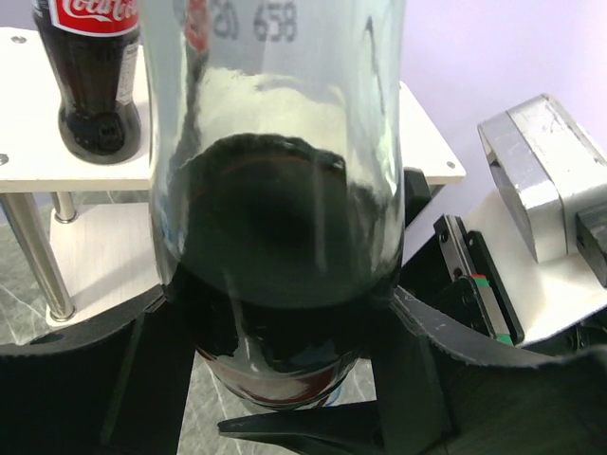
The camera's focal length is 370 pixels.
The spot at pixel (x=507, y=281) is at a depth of 15 cm.
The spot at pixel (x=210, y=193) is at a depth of 7 cm.
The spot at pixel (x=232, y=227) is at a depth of 8 cm.
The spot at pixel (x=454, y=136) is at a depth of 62 cm.
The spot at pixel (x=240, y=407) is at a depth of 55 cm.
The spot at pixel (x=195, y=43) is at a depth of 6 cm.
